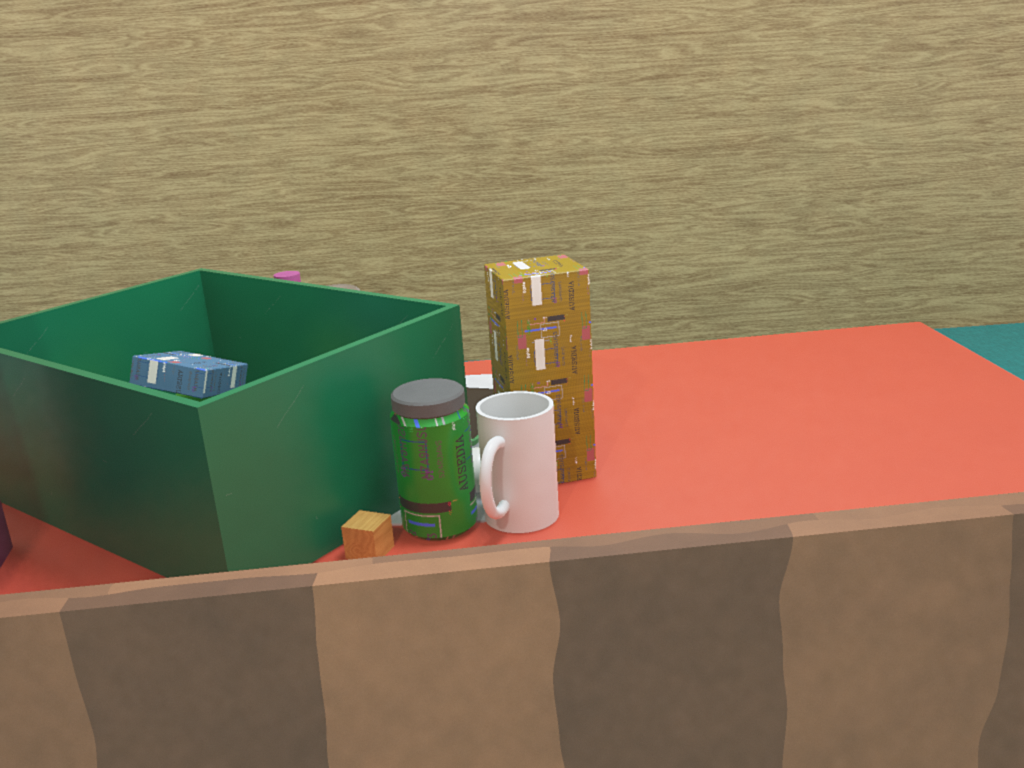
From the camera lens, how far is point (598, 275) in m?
3.496

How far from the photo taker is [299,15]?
10.404 feet

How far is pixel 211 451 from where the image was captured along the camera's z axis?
721mm

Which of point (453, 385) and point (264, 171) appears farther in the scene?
point (264, 171)

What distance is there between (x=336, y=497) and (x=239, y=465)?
11.3 cm

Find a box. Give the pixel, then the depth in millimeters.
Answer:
(187, 373), 929 millimeters

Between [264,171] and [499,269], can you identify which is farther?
[264,171]

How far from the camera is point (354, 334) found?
101.8cm

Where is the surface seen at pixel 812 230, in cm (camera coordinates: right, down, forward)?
(107.2, -54.8, 346.3)

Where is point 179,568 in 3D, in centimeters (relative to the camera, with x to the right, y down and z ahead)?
(-27.3, 15.1, 79.6)

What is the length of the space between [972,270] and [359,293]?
3145 mm

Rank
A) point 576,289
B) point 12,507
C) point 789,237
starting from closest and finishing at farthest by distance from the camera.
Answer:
point 576,289 < point 12,507 < point 789,237

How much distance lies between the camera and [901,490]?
882 mm

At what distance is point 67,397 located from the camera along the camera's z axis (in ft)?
2.690

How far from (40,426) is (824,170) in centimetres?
304.6

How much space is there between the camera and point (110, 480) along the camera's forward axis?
82.0cm

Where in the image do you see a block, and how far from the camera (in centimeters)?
[367,535], 81.2 centimeters

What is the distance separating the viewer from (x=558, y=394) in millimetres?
904

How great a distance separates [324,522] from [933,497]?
1.764 feet
